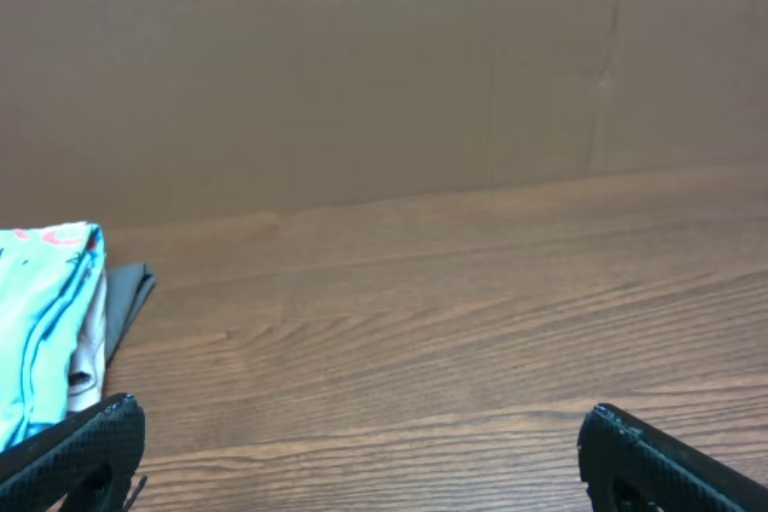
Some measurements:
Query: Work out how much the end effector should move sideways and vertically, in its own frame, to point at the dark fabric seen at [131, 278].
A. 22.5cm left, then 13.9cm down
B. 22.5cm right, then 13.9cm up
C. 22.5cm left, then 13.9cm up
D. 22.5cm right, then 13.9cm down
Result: A
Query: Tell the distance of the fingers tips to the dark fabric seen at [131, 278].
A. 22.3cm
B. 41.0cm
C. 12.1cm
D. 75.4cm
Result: B
